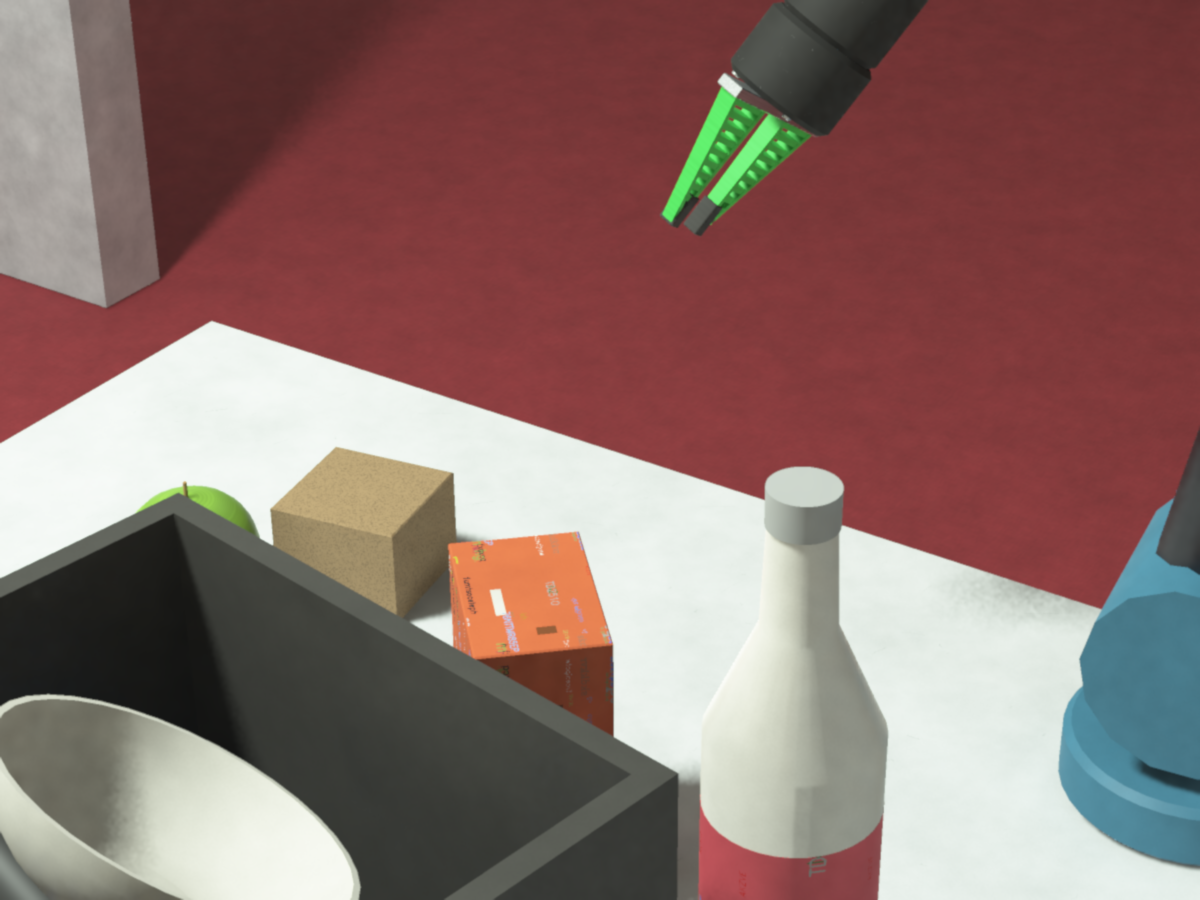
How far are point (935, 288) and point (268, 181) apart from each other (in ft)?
3.319

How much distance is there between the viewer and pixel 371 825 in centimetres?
105.7

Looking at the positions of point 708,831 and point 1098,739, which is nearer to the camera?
point 708,831

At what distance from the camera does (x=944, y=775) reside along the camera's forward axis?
126.4 centimetres

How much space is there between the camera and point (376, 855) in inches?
41.89

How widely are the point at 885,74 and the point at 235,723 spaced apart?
9.839ft

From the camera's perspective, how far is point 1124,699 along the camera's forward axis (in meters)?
1.180

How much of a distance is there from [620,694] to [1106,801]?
27.2cm

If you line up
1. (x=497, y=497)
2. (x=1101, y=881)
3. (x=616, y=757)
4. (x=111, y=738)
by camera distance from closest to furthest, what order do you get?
1. (x=616, y=757)
2. (x=111, y=738)
3. (x=1101, y=881)
4. (x=497, y=497)

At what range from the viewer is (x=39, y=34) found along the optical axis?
3.078 metres

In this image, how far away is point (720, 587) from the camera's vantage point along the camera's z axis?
4.653 ft

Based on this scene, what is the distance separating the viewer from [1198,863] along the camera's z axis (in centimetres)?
119.4

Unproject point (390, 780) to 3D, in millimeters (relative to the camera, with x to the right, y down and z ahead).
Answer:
(-89, 140, 1032)

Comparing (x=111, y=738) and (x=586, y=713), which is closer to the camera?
(x=111, y=738)

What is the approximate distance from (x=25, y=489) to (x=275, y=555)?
0.525 meters

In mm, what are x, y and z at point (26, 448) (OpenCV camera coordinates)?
(-369, -1, 1565)

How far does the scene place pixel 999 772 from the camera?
1.266 meters
